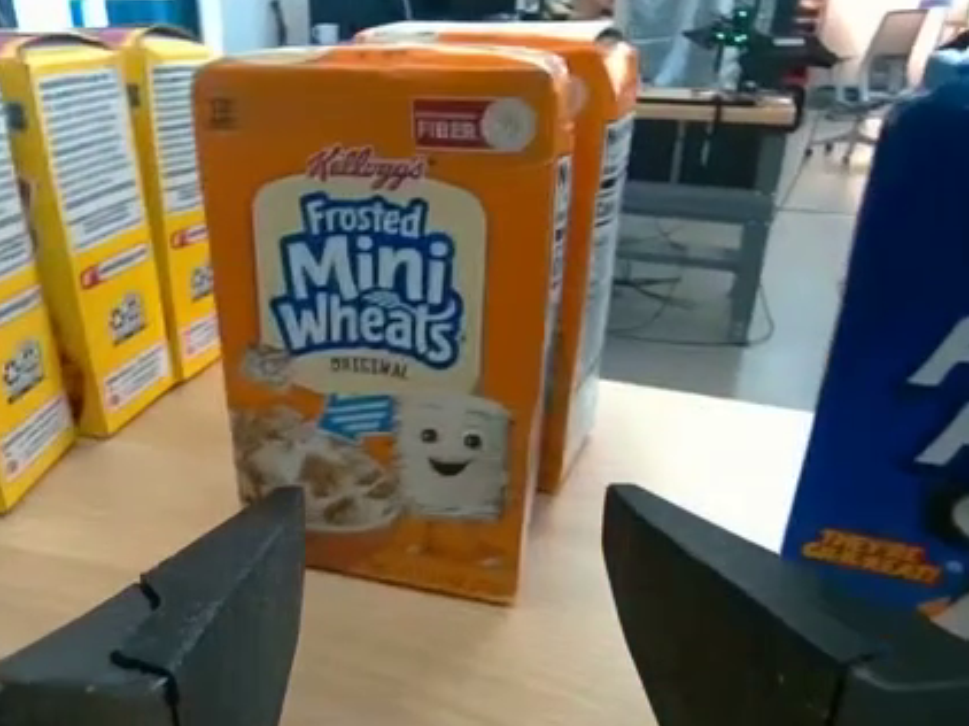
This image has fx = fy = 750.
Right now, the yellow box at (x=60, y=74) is 18.0 cm from the gripper tips.
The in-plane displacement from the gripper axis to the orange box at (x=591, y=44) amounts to 3.6 cm to the right and 6.9 cm up.
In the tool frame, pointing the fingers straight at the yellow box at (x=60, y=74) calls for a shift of 10.5 cm to the left and 6.4 cm up.
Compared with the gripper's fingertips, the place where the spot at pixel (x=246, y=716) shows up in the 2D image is lower.
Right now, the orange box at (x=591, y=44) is 12.3 cm from the gripper tips.
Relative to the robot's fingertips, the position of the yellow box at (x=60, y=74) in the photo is higher.
